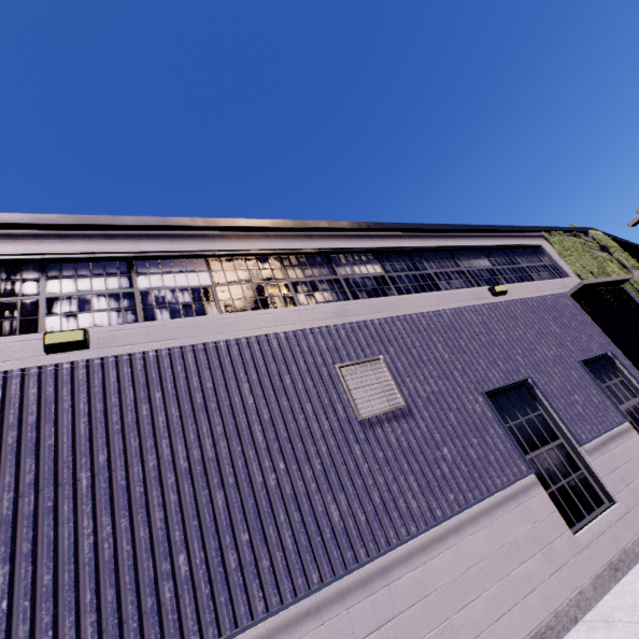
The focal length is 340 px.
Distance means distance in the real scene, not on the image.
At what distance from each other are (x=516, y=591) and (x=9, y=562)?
592 centimetres

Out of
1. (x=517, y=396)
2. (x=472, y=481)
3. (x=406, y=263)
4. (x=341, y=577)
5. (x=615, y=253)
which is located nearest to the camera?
(x=341, y=577)

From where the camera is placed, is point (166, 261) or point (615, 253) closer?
point (166, 261)

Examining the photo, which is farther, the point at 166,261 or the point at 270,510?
the point at 166,261

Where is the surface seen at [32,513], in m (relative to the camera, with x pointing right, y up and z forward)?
(-2.93, -1.99, 3.54)

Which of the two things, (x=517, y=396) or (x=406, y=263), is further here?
(x=406, y=263)

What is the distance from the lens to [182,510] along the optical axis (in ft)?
13.0

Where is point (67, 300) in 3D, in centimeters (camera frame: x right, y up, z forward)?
(-375, 28, 518)

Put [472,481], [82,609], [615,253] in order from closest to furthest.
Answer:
[82,609]
[472,481]
[615,253]

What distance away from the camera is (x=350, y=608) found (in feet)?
12.8

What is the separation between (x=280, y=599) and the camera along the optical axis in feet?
12.3

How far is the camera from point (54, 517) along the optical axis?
3575 millimetres

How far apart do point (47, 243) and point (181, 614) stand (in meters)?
5.45

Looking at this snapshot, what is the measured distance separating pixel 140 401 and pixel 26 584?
6.38 feet

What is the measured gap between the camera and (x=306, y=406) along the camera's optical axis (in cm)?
522

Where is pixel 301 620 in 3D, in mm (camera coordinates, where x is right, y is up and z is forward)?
(-190, -3256, 3698)

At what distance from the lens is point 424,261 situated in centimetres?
883

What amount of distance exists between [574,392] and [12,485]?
31.5 ft

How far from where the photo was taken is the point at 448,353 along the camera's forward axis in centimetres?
689

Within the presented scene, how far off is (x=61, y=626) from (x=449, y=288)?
27.9 feet

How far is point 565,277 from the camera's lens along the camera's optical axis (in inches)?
429

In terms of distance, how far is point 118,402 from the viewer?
4422mm

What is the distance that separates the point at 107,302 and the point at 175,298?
38.8 inches
